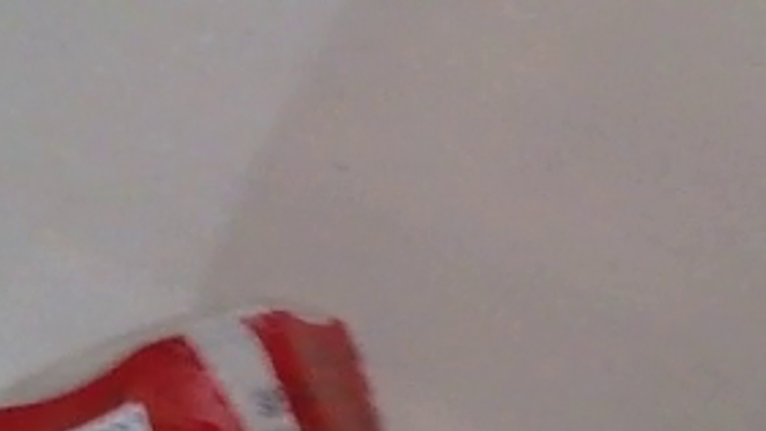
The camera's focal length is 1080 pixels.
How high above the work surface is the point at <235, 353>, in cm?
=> 6.5cm.
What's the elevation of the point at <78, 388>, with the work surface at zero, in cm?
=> 5.8cm.
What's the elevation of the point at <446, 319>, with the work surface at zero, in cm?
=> 0.0cm.
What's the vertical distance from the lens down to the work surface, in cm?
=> 21.2cm.
